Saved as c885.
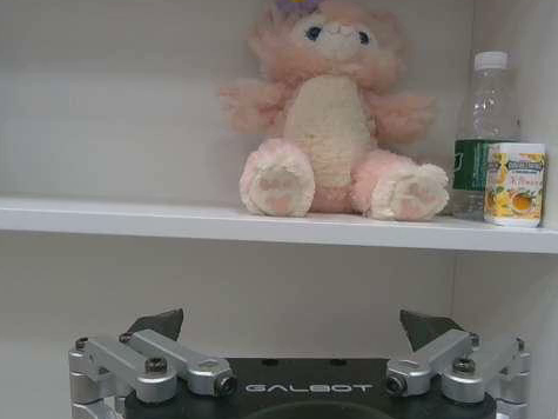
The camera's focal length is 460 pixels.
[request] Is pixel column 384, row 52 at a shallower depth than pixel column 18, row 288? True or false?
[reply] True
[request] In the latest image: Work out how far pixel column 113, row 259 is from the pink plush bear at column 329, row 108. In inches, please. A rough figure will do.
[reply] Just about 14 inches.
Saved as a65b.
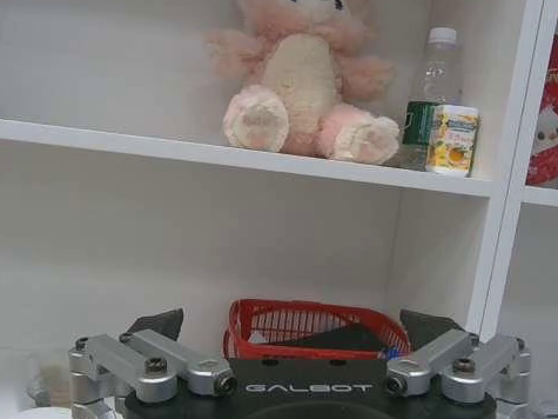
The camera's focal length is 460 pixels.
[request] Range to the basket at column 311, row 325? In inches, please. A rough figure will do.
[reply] 29 inches from the camera.
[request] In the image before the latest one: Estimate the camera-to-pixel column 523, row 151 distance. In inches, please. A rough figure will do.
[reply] I'd estimate 17 inches.
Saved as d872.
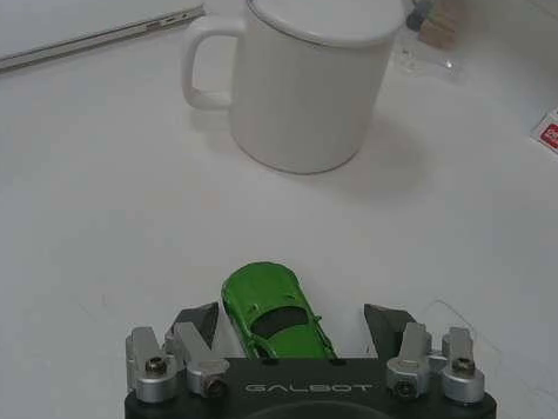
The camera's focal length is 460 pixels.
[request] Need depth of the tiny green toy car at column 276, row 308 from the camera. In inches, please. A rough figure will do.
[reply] Roughly 8 inches from the viewpoint.
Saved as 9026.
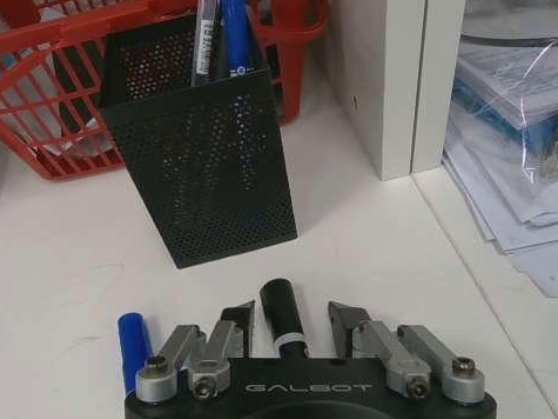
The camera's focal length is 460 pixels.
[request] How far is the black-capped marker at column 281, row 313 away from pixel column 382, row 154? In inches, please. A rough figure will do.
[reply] approx 4 inches
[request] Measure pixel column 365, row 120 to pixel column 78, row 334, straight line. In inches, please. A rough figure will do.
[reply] They're about 8 inches apart.
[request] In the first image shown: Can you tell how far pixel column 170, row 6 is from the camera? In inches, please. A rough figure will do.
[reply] Its depth is about 24 inches.
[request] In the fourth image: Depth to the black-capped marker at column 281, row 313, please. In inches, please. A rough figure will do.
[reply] Its depth is about 8 inches.
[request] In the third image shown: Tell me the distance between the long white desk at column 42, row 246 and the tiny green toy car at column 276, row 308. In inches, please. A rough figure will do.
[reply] I'd say 5 inches.
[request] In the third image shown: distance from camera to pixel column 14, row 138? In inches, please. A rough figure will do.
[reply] I'd say 11 inches.
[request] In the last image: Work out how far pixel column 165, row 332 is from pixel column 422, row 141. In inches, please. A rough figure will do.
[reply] About 7 inches apart.
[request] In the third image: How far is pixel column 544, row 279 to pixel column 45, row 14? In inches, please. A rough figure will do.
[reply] 15 inches or so.
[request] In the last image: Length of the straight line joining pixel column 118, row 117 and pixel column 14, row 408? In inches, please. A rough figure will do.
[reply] Approximately 6 inches.
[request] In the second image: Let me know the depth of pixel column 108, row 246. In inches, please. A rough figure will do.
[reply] Roughly 27 inches.
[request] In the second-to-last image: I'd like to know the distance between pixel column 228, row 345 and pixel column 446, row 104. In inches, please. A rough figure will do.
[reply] ~10 inches
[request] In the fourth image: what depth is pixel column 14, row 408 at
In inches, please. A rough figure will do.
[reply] Roughly 9 inches.
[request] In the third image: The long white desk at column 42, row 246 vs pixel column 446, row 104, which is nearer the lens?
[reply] The closer one is the long white desk at column 42, row 246.
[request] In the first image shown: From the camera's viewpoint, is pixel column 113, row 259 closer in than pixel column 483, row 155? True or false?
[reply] False
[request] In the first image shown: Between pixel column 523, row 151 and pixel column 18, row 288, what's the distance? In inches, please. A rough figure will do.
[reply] Close to 25 inches.
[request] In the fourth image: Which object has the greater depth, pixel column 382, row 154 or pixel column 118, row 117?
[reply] Pixel column 382, row 154 is the farther one.
